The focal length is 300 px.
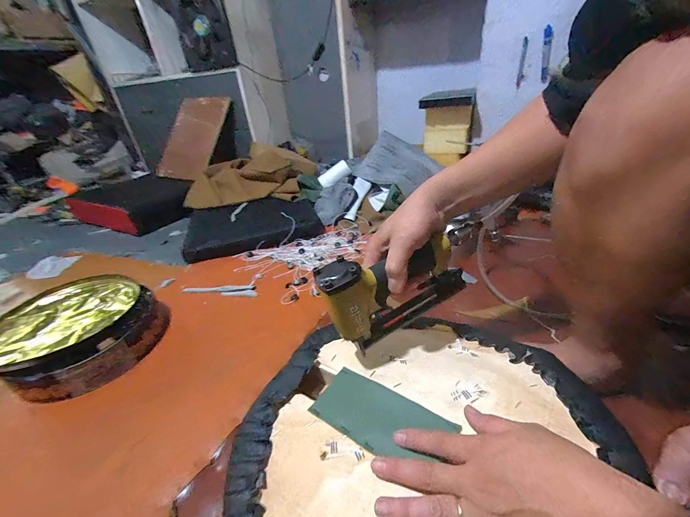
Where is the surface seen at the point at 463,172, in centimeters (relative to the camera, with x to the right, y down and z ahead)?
(14.0, -10.1, 35.2)

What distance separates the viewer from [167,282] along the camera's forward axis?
0.795 metres

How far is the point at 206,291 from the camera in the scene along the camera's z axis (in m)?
0.750

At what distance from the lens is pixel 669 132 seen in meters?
0.217

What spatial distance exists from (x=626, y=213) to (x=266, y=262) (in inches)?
30.02

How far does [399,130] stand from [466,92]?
0.259m

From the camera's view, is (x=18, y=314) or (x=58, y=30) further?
(x=58, y=30)

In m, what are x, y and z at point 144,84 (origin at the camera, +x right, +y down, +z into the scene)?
(-0.984, -0.854, 1.464)

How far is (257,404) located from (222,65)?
1.352 meters

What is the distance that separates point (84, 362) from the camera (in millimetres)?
508

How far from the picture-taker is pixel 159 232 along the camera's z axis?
1097 mm

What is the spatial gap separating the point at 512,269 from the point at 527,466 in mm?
552

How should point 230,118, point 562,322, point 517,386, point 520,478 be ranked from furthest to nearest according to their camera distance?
point 230,118
point 562,322
point 517,386
point 520,478

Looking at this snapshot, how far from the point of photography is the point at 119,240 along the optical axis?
3.545 ft

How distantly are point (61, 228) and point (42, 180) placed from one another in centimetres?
57.3

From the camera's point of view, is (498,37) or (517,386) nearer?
(517,386)

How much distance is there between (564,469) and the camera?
0.214m

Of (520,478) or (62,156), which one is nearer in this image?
(520,478)

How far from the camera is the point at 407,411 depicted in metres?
0.338

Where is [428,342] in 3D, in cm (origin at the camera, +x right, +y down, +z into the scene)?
(12.2, 12.2, 43.5)

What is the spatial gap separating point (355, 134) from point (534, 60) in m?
0.628

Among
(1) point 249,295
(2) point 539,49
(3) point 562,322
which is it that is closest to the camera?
(3) point 562,322

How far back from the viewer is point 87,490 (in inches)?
16.28
